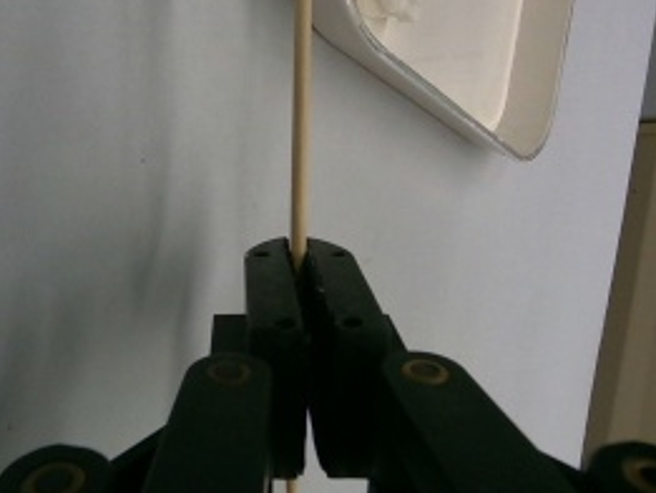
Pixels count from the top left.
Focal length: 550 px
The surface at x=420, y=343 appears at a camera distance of 0.20 m.
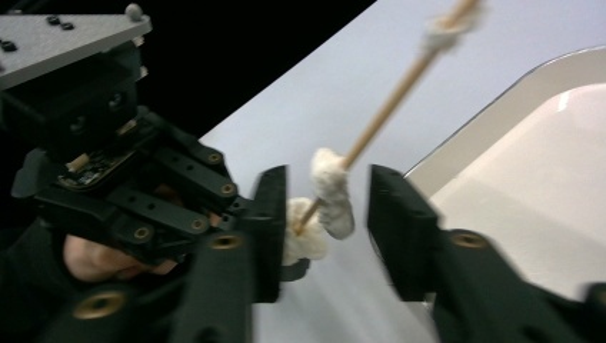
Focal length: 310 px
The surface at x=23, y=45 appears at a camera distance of 0.12 m.
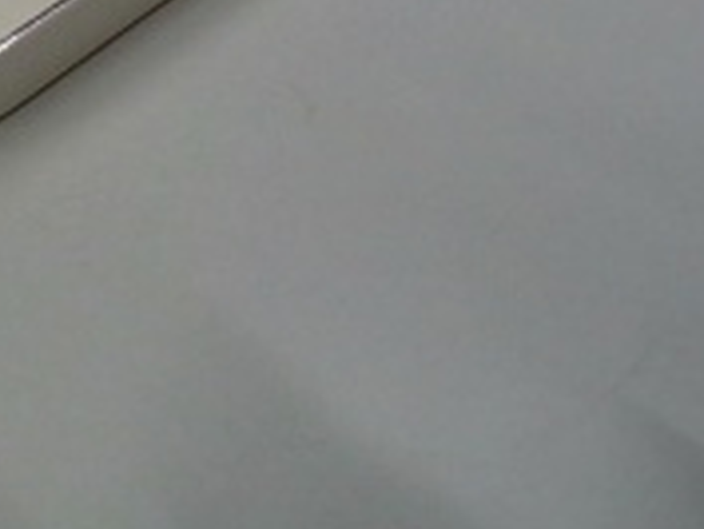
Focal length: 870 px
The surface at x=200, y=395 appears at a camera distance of 0.13 m.
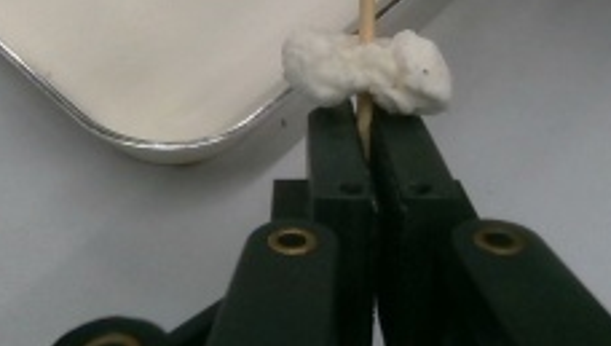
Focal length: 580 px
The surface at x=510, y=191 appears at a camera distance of 0.16 m.
